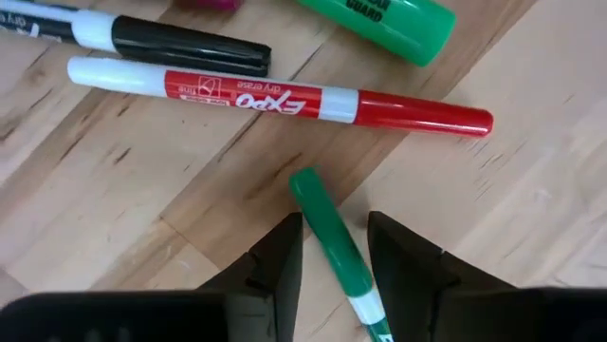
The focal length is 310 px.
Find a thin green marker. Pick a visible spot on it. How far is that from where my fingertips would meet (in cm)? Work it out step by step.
Where the fingertips would meet: pixel (339, 224), depth: about 10.9 cm
Thin green marker: pixel (326, 228), depth: about 10.6 cm
Ahead = object depth - fingertip depth = 10.6 - 10.9 = -0.3 cm
Right of the fingertips: about -0.5 cm
Down from the fingertips: about 0.1 cm
Total distance = sqrt(ahead^2 + right^2 + down^2) = sqrt((-0.3)^2 + (-0.5)^2 + 0.1^2) = 0.6 cm
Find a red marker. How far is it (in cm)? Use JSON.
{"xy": [284, 100], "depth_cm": 9.7}
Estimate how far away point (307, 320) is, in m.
0.12
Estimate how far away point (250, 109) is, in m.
0.11
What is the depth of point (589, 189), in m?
0.12
